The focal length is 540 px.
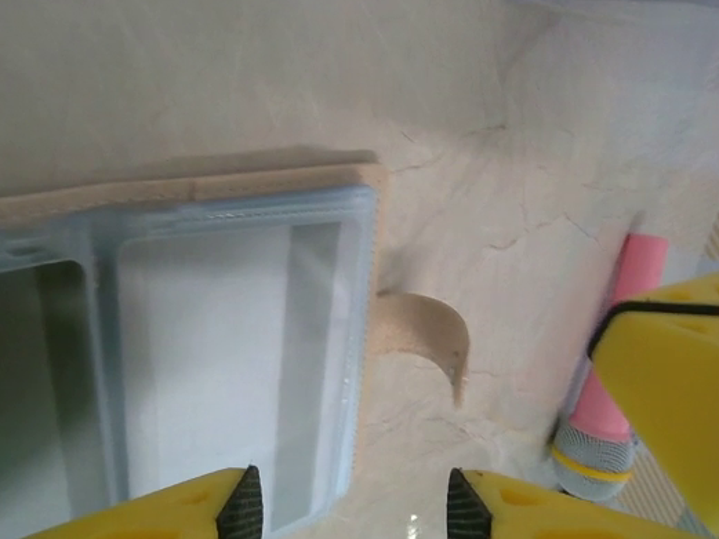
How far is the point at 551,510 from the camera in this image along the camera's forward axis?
0.071 meters

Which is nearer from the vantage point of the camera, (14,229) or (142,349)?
(14,229)

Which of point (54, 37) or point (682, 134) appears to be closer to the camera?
point (54, 37)

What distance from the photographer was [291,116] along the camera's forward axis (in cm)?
12.0

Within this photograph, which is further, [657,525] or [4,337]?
[4,337]

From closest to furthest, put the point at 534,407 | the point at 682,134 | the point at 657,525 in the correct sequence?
the point at 657,525 < the point at 534,407 < the point at 682,134

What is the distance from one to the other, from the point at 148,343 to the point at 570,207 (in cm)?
21.0

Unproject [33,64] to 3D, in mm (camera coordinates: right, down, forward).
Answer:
(-49, -31, 81)

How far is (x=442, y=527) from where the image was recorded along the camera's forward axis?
27.8 cm

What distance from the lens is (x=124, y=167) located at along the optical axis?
0.316ft

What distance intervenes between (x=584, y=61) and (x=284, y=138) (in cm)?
15.2

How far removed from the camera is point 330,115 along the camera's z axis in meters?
0.129

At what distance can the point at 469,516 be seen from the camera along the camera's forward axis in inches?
3.05

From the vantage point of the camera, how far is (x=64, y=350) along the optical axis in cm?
9.8

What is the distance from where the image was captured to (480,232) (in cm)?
20.1

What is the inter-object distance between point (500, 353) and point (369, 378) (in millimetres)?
99

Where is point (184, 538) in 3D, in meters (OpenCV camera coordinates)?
(-0.021, 0.033, 0.064)

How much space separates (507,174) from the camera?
201 mm

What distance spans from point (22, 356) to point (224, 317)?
0.139 feet

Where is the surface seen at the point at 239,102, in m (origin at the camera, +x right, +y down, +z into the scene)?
(-0.024, -0.033, 0.110)

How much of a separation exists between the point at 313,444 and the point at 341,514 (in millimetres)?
46

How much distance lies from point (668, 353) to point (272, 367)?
91 millimetres

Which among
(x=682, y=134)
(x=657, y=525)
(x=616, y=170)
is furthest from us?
(x=682, y=134)
